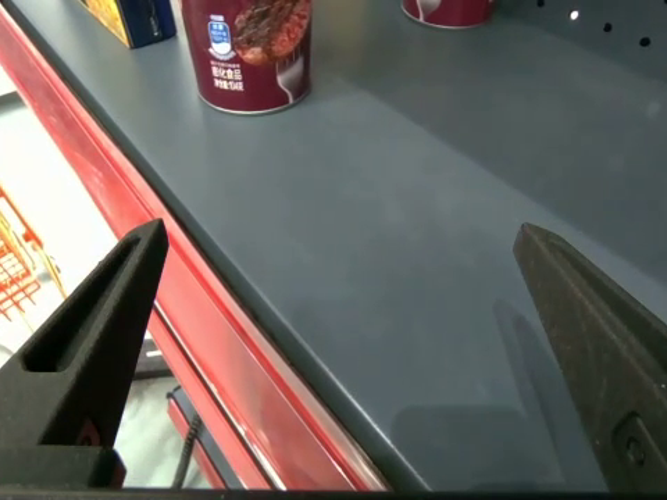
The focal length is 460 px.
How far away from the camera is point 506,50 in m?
0.32

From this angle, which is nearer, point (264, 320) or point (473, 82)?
point (264, 320)

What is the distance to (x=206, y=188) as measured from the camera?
218mm

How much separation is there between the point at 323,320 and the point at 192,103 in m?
0.17

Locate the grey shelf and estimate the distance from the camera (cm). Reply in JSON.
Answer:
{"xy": [453, 278], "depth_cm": 18.8}

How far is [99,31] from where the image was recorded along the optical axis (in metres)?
0.32

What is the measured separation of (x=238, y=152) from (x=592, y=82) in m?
0.23

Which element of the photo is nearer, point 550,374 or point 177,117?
point 550,374

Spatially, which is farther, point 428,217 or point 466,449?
point 428,217

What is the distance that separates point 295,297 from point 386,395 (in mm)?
51

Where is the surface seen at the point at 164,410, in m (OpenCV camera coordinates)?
(-0.381, 0.362, 1.005)

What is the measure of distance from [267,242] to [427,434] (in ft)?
0.33

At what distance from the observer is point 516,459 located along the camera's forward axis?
0.14 m

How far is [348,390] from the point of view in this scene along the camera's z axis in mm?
157

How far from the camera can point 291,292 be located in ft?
0.59

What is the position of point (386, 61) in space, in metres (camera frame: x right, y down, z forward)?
(0.035, -0.125, 0.302)

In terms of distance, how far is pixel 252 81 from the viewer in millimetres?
244

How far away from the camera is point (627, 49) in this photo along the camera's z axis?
0.32 meters
